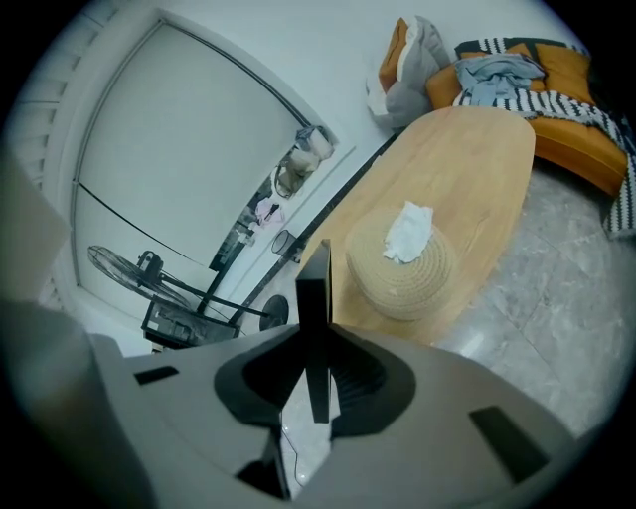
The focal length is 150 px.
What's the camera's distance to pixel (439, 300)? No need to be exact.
18 centimeters

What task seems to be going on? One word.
Tidying

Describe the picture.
A gripper is held over a room with a wooden table bearing a round woven item and a crumpled white piece of tissue or cloth, with a window and a black fan to the left and cushioned seating at the back.

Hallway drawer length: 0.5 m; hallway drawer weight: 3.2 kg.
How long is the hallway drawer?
The hallway drawer is 0.5 m long.

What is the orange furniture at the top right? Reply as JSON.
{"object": "sofa"}

